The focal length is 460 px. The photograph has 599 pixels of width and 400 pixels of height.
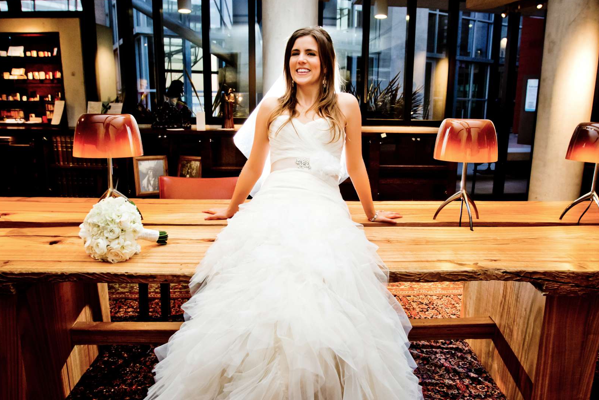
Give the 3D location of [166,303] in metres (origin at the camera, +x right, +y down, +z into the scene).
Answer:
(-0.79, 0.61, 2.64)

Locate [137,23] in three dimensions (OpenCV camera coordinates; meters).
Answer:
(-2.73, -2.94, 7.76)

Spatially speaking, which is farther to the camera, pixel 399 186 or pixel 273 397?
pixel 399 186

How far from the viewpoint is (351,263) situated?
5.13 ft

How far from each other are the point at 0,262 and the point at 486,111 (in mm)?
9882

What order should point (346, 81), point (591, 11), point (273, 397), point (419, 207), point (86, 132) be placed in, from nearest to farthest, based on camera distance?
1. point (273, 397)
2. point (86, 132)
3. point (419, 207)
4. point (591, 11)
5. point (346, 81)

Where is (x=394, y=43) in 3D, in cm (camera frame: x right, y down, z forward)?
(162, -267, 812)

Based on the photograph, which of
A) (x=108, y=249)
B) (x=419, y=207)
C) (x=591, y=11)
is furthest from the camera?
(x=591, y=11)

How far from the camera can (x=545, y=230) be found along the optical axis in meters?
2.30

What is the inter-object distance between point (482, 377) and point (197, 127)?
185 inches

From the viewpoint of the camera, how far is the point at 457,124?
2.29 m

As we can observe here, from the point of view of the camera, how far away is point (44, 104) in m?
8.01

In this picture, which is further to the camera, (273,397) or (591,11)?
(591,11)

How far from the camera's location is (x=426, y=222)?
2444 millimetres

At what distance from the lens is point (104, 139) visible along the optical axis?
233cm

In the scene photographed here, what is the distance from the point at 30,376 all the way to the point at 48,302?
0.30 m

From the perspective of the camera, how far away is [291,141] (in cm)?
225

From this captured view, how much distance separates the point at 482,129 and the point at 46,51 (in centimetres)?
791

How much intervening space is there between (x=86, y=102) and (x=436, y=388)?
24.7 ft

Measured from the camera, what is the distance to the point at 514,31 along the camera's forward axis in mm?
7270

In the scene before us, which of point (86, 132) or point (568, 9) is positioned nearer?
point (86, 132)

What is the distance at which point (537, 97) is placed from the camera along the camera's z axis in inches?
238

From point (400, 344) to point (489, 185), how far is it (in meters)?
7.52
